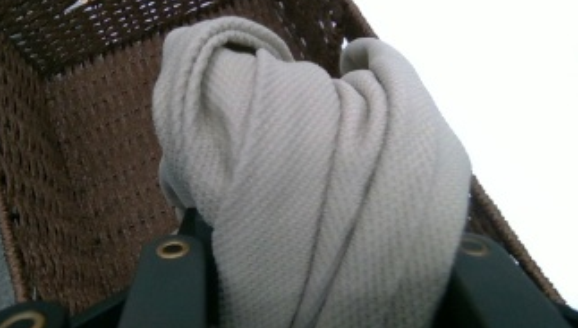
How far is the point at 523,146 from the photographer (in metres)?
0.38

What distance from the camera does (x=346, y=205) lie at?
0.07 m

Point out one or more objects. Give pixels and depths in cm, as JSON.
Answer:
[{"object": "fabric", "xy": [310, 190], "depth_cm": 7.3}]

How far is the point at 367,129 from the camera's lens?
7.6 cm

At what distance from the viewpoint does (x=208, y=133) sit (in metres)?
0.08

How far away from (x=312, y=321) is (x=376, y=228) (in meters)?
0.02

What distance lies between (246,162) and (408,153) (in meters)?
0.03

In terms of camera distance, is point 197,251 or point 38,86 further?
point 38,86

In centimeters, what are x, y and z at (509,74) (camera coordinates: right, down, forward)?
(21.7, -8.9, 40.0)

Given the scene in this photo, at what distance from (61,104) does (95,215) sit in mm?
121

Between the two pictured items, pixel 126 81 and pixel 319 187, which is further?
pixel 126 81

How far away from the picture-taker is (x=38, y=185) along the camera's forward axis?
10.48 inches

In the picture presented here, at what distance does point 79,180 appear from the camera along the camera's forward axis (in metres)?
0.34

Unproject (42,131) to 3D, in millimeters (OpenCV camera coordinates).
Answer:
(-212, -28, 317)

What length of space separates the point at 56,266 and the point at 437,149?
25.7 centimetres

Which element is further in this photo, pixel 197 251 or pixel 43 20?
pixel 43 20

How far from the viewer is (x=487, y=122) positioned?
1.251 feet

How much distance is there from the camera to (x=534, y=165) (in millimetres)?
369
